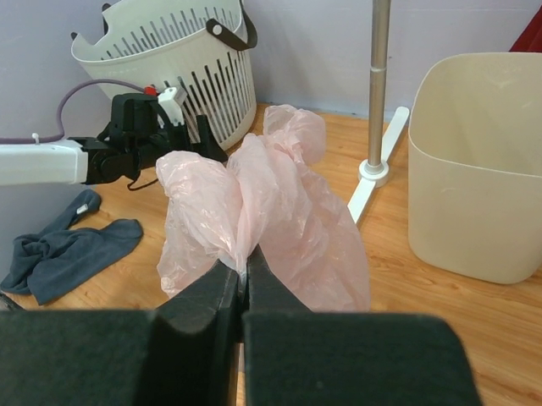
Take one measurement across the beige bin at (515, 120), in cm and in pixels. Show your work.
Physical size ~ 31.0 cm
Opposite edges: (515, 53), (515, 282)
Size in pixels = 282 - 53 = 229 px
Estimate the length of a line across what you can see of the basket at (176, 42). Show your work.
Physical size ~ 32.9 cm
Opposite edges: (90, 74), (251, 74)
Size in pixels = 251 - 90 = 161 px
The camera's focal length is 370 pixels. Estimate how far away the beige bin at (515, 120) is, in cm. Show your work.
Distance = focal length * physical size / size in pixels = 370 * 31.0 / 229 = 50.1 cm
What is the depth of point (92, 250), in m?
0.785
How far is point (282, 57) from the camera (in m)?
0.853
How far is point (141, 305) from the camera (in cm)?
68.7
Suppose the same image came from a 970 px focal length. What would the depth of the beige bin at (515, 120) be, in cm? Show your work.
Distance = focal length * physical size / size in pixels = 970 * 31.0 / 229 = 131.3 cm
